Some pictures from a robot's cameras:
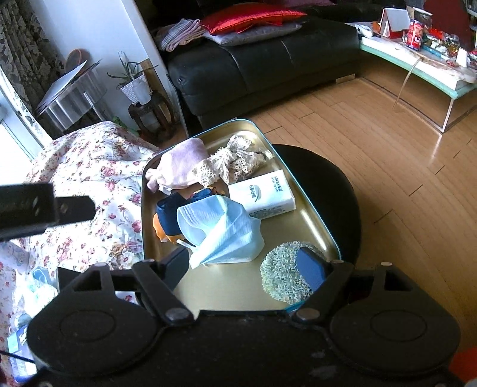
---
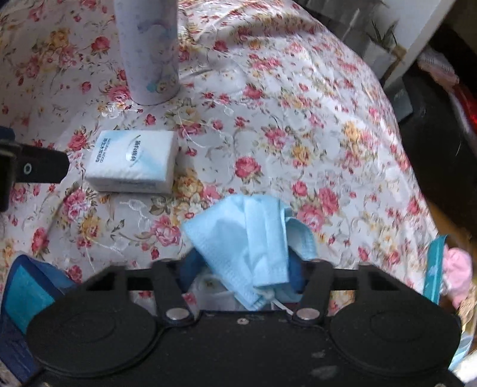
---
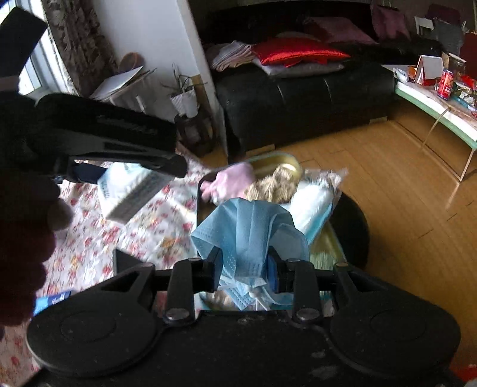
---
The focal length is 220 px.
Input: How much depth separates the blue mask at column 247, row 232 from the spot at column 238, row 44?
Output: by 93.8 centimeters
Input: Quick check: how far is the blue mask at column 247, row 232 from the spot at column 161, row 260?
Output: Close to 24.3 centimeters.
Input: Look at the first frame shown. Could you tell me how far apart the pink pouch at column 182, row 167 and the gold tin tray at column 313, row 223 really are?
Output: It's about 18.4 centimeters.
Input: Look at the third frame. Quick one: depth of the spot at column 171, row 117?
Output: I'd estimate 112.7 centimeters.
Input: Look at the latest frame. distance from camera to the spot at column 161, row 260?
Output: About 32.4 centimeters.
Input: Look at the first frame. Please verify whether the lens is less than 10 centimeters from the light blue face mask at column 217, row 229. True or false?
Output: False.
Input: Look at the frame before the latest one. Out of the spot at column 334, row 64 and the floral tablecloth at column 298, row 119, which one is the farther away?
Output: My answer is the spot at column 334, row 64.
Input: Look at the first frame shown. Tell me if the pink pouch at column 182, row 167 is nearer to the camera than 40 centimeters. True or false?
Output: True.
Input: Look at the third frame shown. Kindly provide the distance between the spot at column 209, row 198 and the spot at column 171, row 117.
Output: Roughly 90.6 centimeters in a straight line.
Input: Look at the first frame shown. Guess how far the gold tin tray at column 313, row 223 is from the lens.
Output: Looks like 23.5 centimeters.
